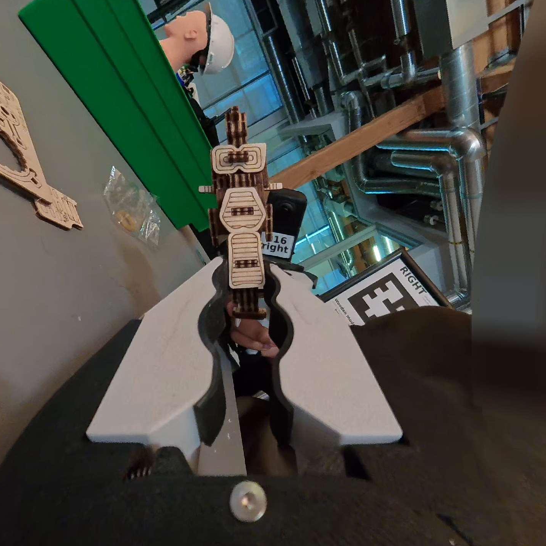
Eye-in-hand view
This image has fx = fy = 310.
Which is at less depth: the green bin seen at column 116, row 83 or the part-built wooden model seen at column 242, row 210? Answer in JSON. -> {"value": "part-built wooden model"}
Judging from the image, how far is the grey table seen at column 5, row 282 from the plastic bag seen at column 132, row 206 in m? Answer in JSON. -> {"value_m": 0.178}
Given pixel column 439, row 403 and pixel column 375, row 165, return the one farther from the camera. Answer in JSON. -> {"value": "pixel column 375, row 165"}
